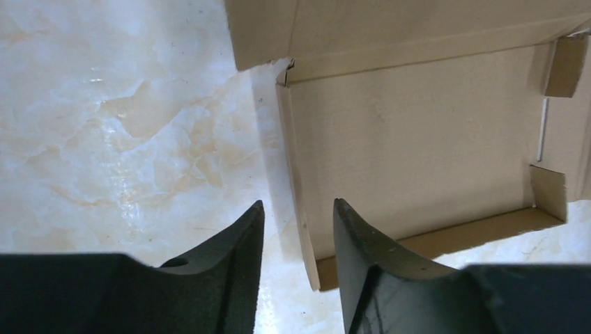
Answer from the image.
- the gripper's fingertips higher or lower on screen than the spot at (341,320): higher
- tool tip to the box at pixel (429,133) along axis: 7.3 centimeters
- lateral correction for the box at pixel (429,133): right
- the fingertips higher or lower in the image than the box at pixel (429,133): lower
